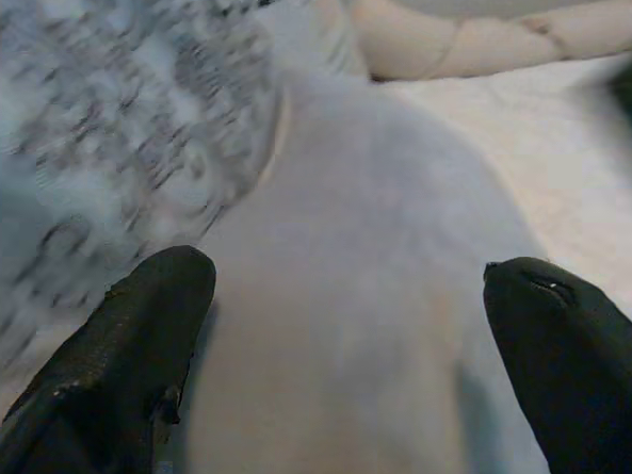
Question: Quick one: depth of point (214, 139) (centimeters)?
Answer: around 28.6 cm

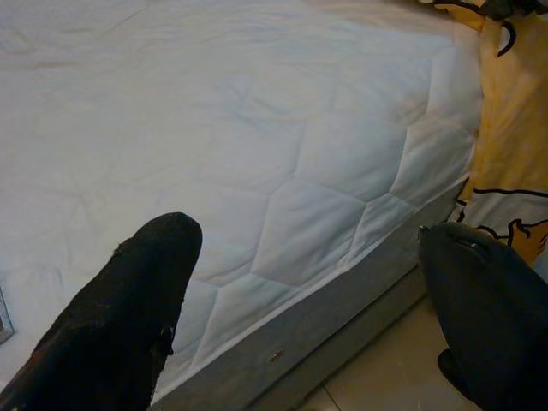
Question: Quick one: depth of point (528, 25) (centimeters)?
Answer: around 41.0 cm

